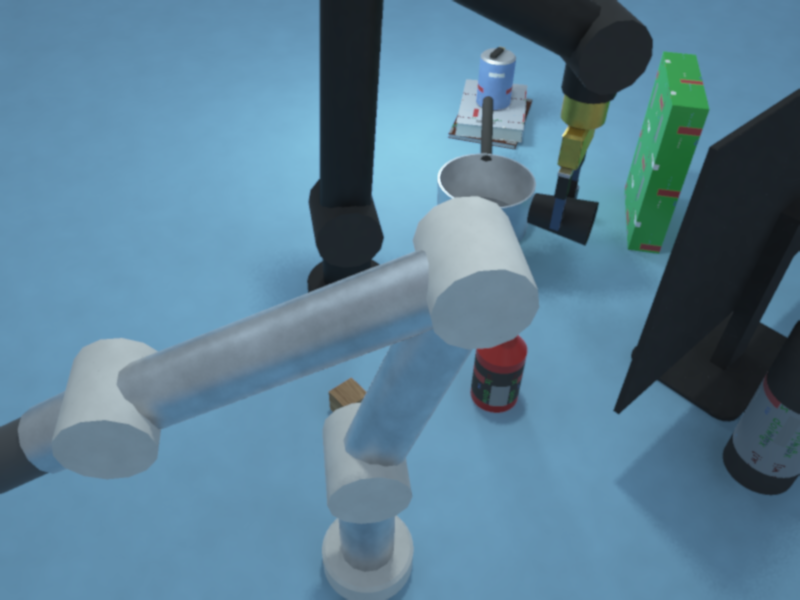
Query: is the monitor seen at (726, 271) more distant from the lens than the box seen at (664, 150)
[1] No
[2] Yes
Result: 1
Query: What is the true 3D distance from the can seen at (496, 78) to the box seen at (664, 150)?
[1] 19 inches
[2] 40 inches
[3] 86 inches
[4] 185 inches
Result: 1
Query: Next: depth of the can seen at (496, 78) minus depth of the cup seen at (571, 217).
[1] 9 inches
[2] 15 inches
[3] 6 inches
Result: 2
